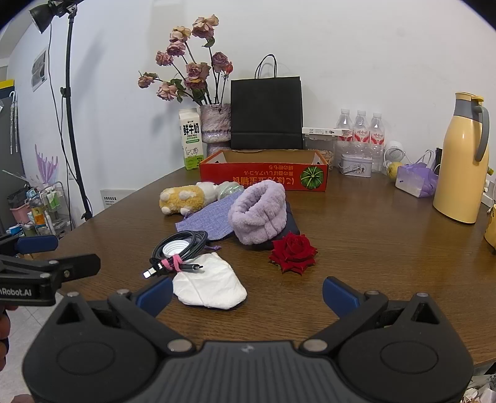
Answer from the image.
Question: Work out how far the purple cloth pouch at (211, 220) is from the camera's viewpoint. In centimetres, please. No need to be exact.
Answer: 40 centimetres

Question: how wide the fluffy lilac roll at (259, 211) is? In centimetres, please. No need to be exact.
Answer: 8 centimetres

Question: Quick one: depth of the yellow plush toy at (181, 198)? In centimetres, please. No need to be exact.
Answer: 43 centimetres

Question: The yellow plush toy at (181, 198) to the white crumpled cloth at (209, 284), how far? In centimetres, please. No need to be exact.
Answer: 22 centimetres

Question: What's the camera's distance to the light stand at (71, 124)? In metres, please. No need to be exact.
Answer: 0.68 metres

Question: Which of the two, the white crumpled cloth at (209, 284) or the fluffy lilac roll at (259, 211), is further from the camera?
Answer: The fluffy lilac roll

